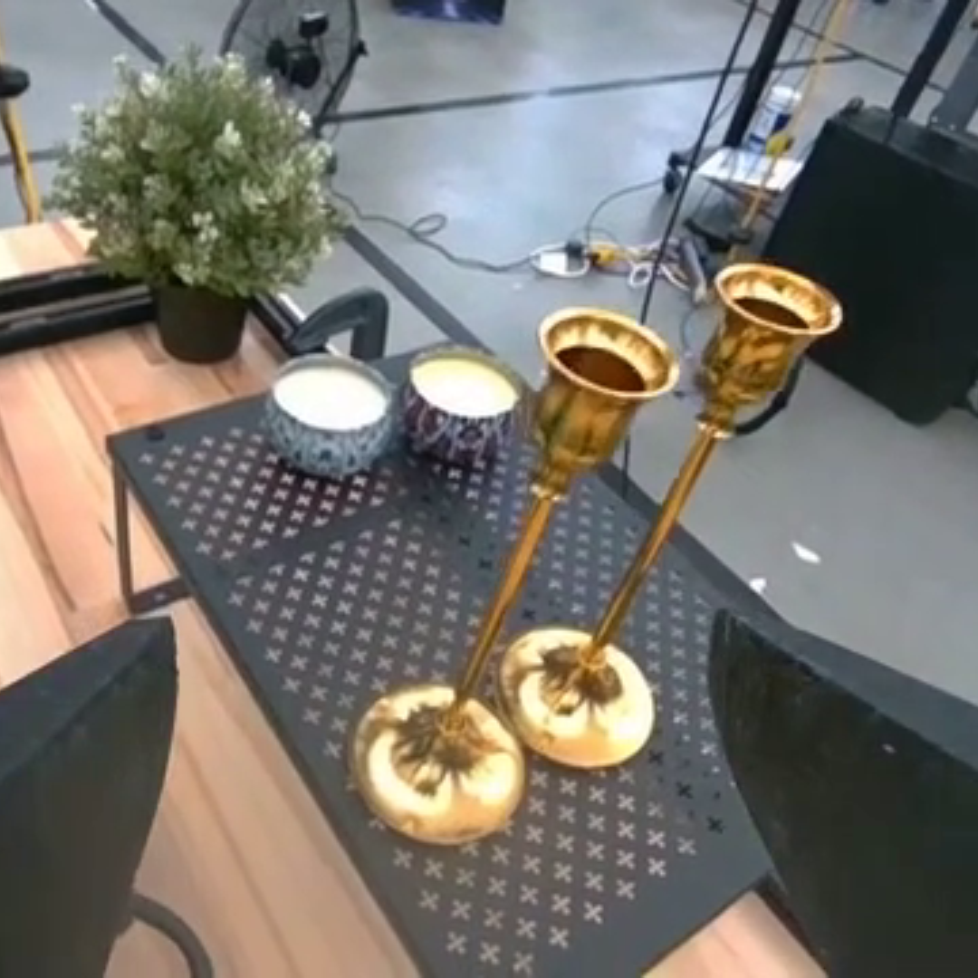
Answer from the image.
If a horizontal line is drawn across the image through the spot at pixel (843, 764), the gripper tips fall above it.
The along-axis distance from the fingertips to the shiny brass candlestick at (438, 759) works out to 17.2 centimeters.
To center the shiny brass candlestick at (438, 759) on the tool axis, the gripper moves 1.5 centimeters to the right and 14.9 centimeters down.
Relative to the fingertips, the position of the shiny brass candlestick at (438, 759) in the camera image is lower.
